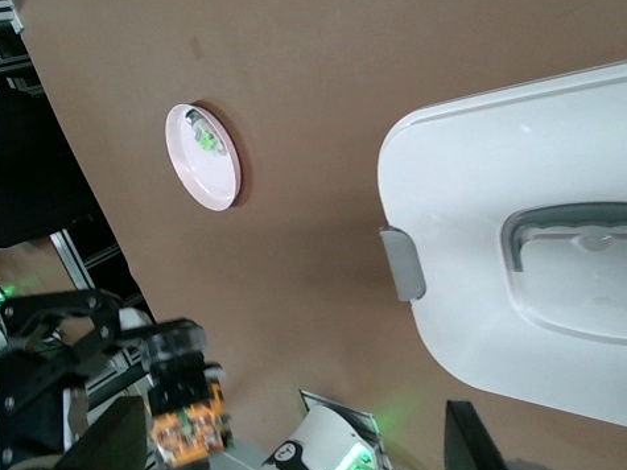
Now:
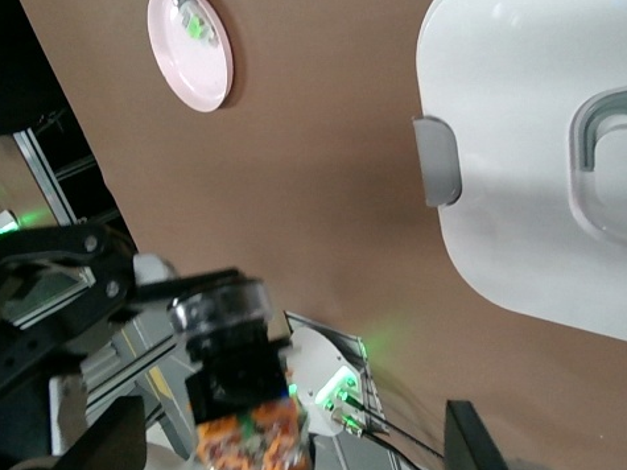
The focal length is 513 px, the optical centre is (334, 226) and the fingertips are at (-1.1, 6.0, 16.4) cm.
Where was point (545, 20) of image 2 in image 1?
[470, 157]
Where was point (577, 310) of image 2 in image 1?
[532, 389]
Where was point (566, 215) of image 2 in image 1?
[509, 308]
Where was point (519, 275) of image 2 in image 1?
[481, 359]
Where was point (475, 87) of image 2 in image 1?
[425, 206]
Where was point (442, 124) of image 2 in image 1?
[404, 234]
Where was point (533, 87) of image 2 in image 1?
[468, 207]
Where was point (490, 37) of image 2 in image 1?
[432, 169]
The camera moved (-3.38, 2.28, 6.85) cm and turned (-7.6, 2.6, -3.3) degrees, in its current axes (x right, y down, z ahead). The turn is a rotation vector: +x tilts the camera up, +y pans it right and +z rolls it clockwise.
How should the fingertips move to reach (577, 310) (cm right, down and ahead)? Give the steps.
Same point in image 1: (532, 389)
Lens distortion: small
Corrected for the turn = (532, 389) rotated by (7.6, -2.6, 3.3) degrees = (492, 325)
Disparity in x = 492 − 577 = -85 px
Pixels from centre = 492 − 334 = 158 px
Depth = (focal length × move right − pixels from centre × move ahead) ÷ disparity = (513 × (-3.38) − 158 × 6.85) ÷ (-85) = (-1733.94 − 1082.3) ÷ (-85) = -2816.24 ÷ (-85) = 33.1 cm
Right of the camera = (x − centre x) × depth ÷ focal length = (577 − 334) × 33.1 ÷ 513 = 15.7 cm
Down from the camera = (y − centre y) × depth ÷ focal length = (310 − 226) × 33.1 ÷ 513 = 5.4 cm
Offset = (right, down, depth) − fingertips = (15.7, 5.4, 33.1) − (-1.1, 6.0, 16.4) = (16.8, -0.6, 16.7) cm
Is that point where the fingertips would close? no
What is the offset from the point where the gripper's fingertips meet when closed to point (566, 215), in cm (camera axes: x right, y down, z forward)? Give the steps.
Same point in image 1: (509, 308)
Lens distortion: small
Corrected for the turn = (509, 308) rotated by (7.6, -2.6, 3.3) degrees = (478, 248)
Disparity in x = 478 − 566 = -88 px
Pixels from centre = 478 − 334 = 144 px
Depth = (focal length × move right − pixels from centre × move ahead) ÷ disparity = (513 × (-3.38) − 144 × 6.85) ÷ (-88) = (-1733.94 − 986.4) ÷ (-88) = -2720.34 ÷ (-88) = 30.9 cm
Right of the camera = (x − centre x) × depth ÷ focal length = (566 − 334) × 30.9 ÷ 513 = 14.0 cm
Down from the camera = (y − centre y) × depth ÷ focal length = (215 − 226) × 30.9 ÷ 513 = -0.7 cm
Offset = (right, down, depth) − fingertips = (14.0, -0.7, 30.9) − (-1.1, 6.0, 16.4) = (15.1, -6.7, 14.5) cm
Is that point where the fingertips would close? no
